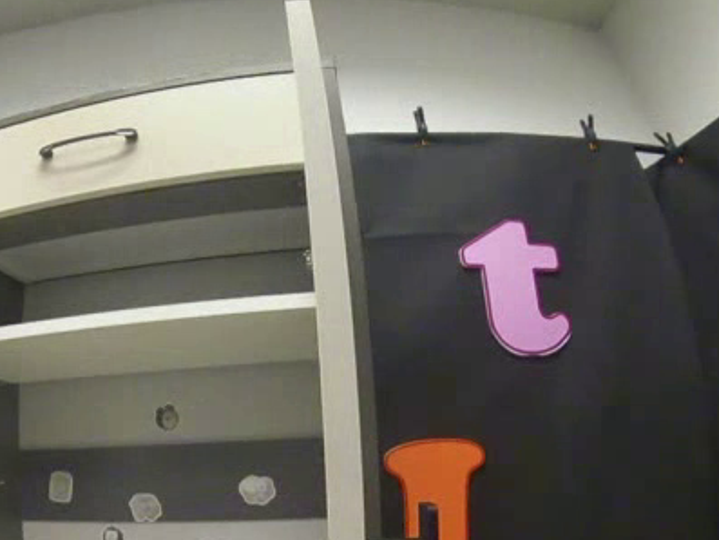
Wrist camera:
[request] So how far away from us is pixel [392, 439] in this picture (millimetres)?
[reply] 675mm
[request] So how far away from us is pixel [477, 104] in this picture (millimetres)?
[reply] 1372mm
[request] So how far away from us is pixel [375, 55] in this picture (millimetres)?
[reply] 1437mm
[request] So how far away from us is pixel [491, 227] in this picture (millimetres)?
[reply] 823mm
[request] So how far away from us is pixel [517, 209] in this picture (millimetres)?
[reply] 841mm
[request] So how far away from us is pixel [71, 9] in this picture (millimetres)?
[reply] 1532mm
